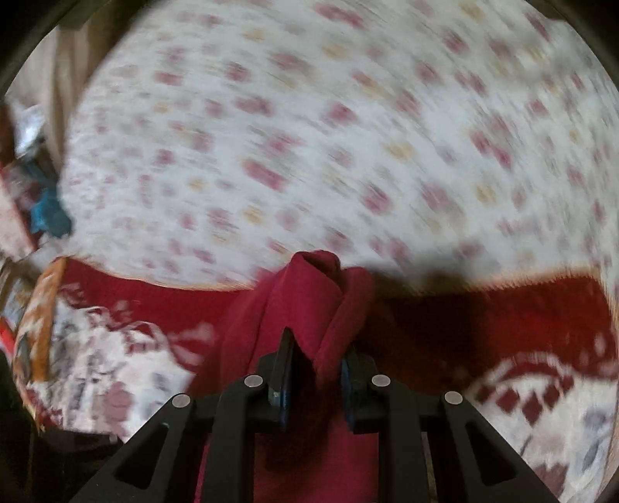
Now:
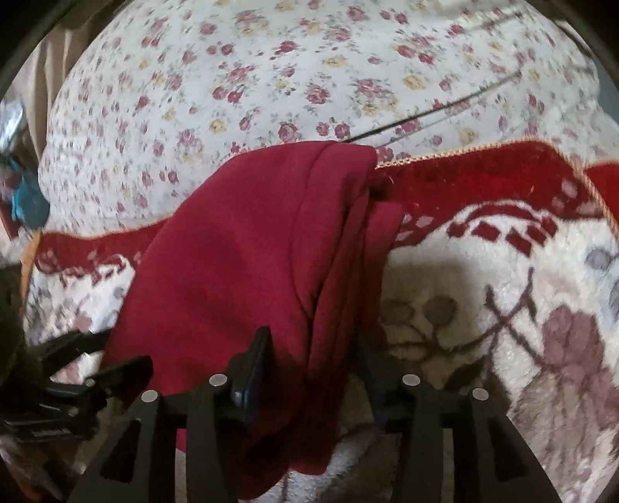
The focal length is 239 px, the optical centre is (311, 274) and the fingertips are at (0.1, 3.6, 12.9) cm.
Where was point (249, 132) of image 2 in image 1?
[293, 232]
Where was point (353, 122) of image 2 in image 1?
[413, 244]
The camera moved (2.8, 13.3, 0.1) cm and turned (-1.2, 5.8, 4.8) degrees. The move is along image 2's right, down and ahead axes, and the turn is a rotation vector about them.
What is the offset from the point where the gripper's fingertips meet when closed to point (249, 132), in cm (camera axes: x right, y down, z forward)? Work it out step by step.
Same point in image 1: (293, 232)
Lens distortion: too large to triangulate
Depth ≈ 26.1 cm
Right of the camera ≈ -7.9 cm
Down from the camera ≈ -18.2 cm
From the fingertips = (right, down, depth) - fingertips = (-7.9, -18.2, 26.1) - (0.1, 3.6, 12.9) = (-8.0, -21.8, 13.2) cm
Is that point where the fingertips would close? no
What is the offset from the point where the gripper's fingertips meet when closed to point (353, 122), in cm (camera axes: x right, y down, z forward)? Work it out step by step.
Same point in image 1: (413, 244)
Lens distortion: too large to triangulate
Depth ≈ 23.6 cm
Right of the camera ≈ 4.9 cm
Down from the camera ≈ -17.8 cm
From the fingertips = (right, down, depth) - fingertips = (4.9, -17.8, 23.6) - (0.1, 3.6, 12.9) = (4.8, -21.4, 10.7) cm
Is that point where the fingertips would close? no
